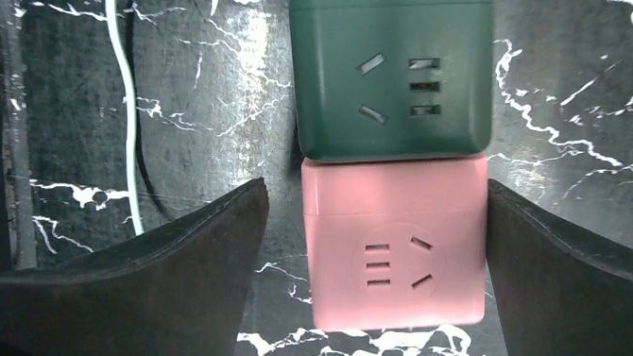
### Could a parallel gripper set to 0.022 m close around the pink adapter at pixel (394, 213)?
no

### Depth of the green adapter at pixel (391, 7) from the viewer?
The camera depth at the green adapter at pixel (391, 7) is 0.112 m.

